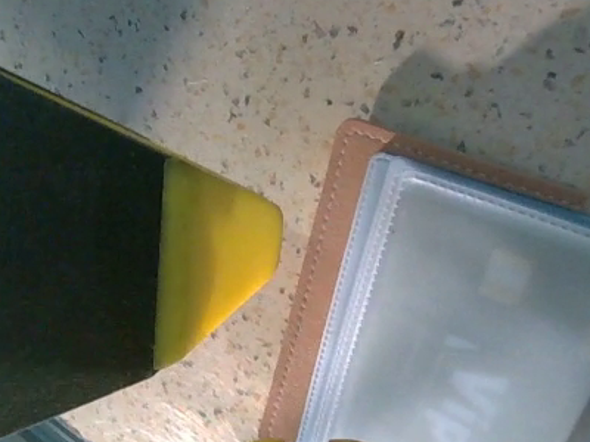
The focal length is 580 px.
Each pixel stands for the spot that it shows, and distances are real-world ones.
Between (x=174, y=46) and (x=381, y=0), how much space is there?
0.215 ft

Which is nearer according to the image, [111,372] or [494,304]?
[111,372]

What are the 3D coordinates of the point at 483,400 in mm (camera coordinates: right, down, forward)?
(42, 40, 127)

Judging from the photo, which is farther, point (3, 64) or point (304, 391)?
point (3, 64)

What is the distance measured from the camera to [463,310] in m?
0.126

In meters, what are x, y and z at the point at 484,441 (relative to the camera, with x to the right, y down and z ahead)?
(0.043, 0.050, 0.129)

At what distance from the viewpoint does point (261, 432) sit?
182 millimetres

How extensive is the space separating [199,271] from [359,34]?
76 millimetres

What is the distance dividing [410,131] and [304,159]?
3.1 cm

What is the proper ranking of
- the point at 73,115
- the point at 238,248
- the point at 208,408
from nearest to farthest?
the point at 73,115
the point at 238,248
the point at 208,408

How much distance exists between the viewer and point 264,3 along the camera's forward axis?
154 mm

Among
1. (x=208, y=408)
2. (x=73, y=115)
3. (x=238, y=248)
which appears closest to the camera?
(x=73, y=115)

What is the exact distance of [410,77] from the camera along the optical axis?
0.450 ft

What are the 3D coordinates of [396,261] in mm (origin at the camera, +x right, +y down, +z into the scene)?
(23, 9, 132)

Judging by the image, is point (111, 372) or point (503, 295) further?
point (503, 295)

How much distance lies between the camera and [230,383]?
189 mm

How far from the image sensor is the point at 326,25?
0.146m

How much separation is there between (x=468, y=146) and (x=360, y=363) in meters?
0.059

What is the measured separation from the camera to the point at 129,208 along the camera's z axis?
0.088 meters

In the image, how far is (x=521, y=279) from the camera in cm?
11.7

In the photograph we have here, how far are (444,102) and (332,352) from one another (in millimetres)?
69

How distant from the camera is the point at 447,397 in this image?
13.2cm
